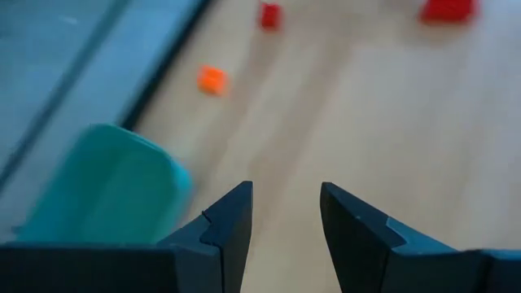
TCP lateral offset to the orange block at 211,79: 87 mm left
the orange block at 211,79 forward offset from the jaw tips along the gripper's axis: 300 mm
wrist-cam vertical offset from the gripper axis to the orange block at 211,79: 20 mm up
